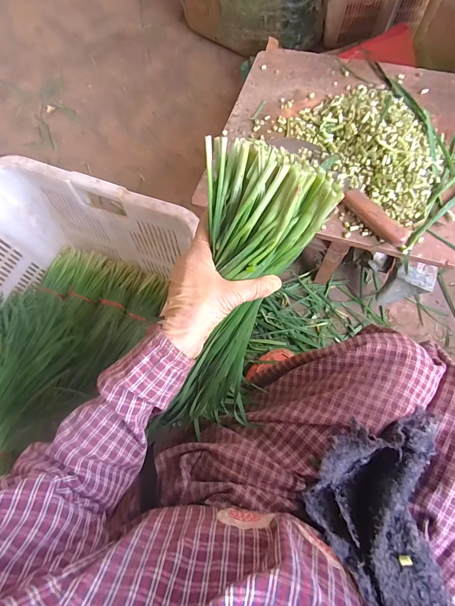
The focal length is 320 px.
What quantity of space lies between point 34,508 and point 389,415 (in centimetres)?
36.0

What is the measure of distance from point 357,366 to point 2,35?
5.980 feet

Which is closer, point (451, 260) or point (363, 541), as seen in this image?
point (363, 541)

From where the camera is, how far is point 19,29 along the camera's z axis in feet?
4.409

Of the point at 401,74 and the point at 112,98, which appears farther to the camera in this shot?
the point at 112,98

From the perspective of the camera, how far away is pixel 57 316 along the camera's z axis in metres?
0.695

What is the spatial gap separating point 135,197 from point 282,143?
28.7 cm

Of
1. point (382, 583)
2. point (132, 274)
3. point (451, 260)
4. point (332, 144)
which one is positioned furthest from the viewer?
point (132, 274)

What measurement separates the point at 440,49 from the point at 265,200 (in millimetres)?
1142

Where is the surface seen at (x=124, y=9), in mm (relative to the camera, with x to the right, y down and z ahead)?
(-449, -1283, 1385)

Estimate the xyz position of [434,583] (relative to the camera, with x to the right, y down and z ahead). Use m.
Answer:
(0.216, 0.293, 0.331)

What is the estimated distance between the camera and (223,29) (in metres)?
1.151

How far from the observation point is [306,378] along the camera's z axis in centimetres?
45.1

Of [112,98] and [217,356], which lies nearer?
[217,356]

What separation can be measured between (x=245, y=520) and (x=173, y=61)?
1.521 metres

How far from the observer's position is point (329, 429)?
0.382m

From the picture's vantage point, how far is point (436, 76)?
0.630 meters

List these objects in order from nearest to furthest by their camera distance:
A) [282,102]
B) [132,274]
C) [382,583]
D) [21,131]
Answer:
[382,583]
[282,102]
[132,274]
[21,131]

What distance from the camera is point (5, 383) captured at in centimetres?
63.6

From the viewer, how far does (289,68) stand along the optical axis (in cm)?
66.2

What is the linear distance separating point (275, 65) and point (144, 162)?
1.785ft

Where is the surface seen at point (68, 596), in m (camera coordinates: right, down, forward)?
(-0.087, 0.161, 0.173)

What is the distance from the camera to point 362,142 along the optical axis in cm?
54.5
